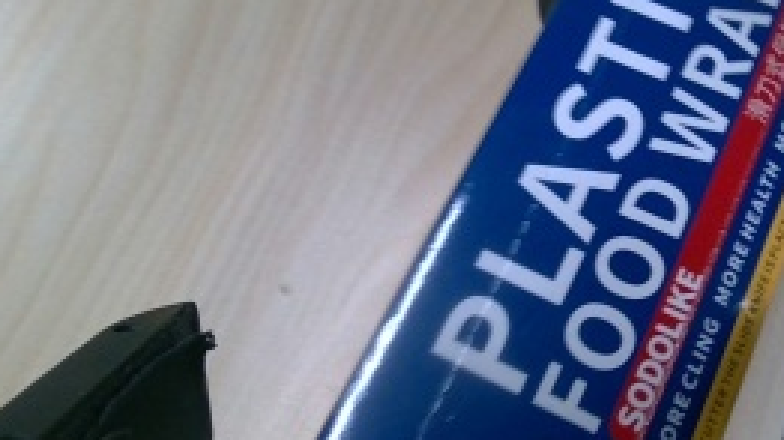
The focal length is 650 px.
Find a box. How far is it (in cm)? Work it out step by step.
Position in the image: (579, 300)
Endpoints: (436, 224), (740, 387)
Apparent size = √((740 - 436)² + (387 - 224)²) = 345 px
Real size ≈ 5.1 cm
Depth = focal length · real size / apparent size = 650 · 5.1 / 345 = 9.6 cm
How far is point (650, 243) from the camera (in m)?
0.10
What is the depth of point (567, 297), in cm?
9.7
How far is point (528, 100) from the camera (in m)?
0.11
